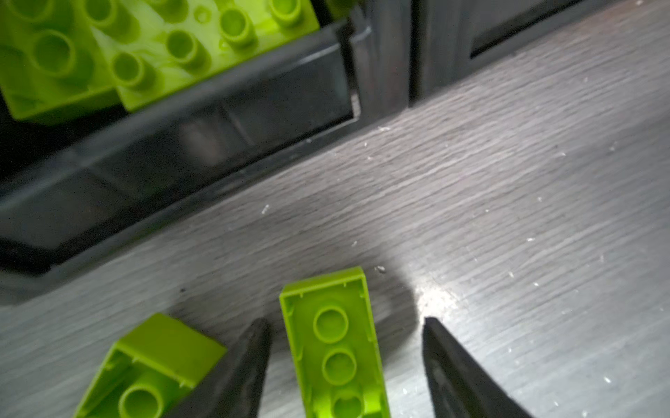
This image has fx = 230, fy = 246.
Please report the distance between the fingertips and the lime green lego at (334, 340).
Distance is 1.4 centimeters.
